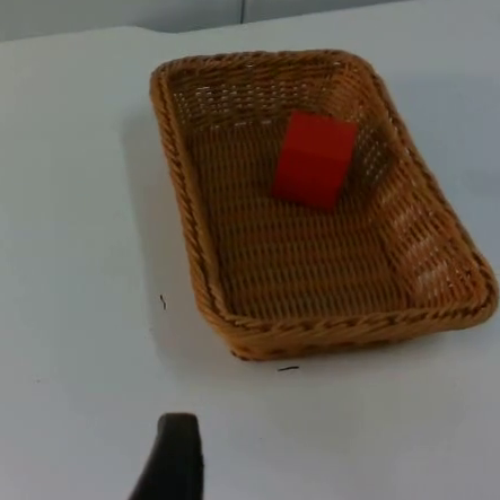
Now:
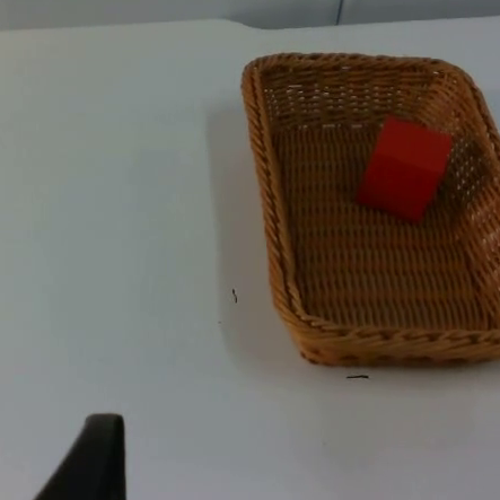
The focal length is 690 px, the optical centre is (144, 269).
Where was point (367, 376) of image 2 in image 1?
[297, 366]
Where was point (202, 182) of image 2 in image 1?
[121, 190]
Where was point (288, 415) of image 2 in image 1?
[224, 415]
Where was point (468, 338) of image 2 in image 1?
[386, 319]
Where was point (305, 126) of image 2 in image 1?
[217, 127]
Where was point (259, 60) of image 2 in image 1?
[165, 65]
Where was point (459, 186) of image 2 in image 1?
[368, 172]
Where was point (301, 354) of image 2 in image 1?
[232, 353]
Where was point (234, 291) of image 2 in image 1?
[161, 297]
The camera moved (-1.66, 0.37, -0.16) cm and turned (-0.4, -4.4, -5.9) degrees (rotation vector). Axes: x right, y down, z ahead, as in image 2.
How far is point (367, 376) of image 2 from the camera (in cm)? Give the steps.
Same point in image 1: (297, 366)
Lens distortion: small
With the camera's turn undone = (297, 366) rotated by (0.4, 4.4, 5.9) degrees = (343, 381)
Parallax in x = 343 − 367 = -24 px
Pixels from centre = 343 − 144 = 199 px
Depth = (focal length × move right − pixels from centre × move ahead) ÷ parallax = (690 × (-1.66) − 199 × (-0.16)) ÷ (-24) = (-1145.4 − (-31.84)) ÷ (-24) = -1113.56 ÷ (-24) = 46.4 cm
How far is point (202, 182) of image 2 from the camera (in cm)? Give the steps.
Same point in image 1: (121, 190)
Lens distortion: small
With the camera's turn undone = (121, 190) rotated by (0.4, 4.4, 5.9) degrees = (182, 186)
Parallax in x = 182 − 202 = -20 px
Pixels from centre = 182 − 144 = 38 px
Depth = (focal length × move right − pixels from centre × move ahead) ÷ parallax = (690 × (-1.66) − 38 × (-0.16)) ÷ (-20) = (-1145.4 − (-6.08)) ÷ (-20) = -1139.32 ÷ (-20) = 57.0 cm
